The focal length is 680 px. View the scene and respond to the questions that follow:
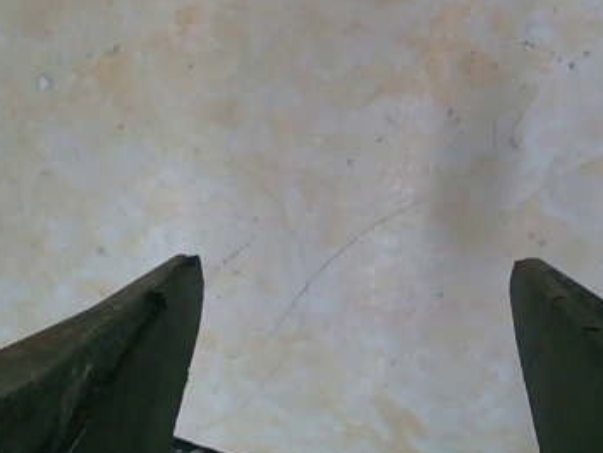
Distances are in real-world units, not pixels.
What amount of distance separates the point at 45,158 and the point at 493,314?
237 mm

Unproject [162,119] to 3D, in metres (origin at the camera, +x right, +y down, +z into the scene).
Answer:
(-0.067, -0.052, 0.332)

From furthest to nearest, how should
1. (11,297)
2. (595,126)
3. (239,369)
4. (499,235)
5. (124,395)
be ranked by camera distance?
(11,297) > (239,369) > (499,235) > (595,126) > (124,395)

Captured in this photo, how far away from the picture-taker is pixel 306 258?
321 millimetres

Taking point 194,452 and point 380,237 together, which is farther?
point 194,452

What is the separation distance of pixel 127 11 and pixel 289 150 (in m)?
0.106

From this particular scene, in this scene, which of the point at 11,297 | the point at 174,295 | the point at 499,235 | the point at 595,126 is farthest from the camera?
the point at 11,297

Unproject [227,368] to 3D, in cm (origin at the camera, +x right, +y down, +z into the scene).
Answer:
(-3.5, 6.9, 34.5)

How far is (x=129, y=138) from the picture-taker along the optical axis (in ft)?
1.115

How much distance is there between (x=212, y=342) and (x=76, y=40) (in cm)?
16.4

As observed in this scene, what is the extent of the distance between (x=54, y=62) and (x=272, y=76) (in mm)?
117

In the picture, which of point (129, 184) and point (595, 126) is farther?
point (129, 184)

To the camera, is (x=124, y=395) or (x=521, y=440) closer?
(x=124, y=395)

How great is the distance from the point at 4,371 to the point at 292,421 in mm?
268

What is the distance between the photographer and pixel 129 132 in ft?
1.113

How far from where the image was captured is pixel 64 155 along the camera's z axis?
13.93 inches

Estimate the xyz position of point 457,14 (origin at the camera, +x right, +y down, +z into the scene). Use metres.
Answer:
(0.067, -0.091, 0.277)

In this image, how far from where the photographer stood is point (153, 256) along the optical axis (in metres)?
0.347

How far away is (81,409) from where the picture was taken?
87 millimetres

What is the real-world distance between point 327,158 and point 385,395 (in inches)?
4.49

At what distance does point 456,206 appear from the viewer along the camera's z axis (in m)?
0.293

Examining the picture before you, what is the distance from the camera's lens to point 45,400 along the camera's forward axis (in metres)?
0.077

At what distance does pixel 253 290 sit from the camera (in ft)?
1.091
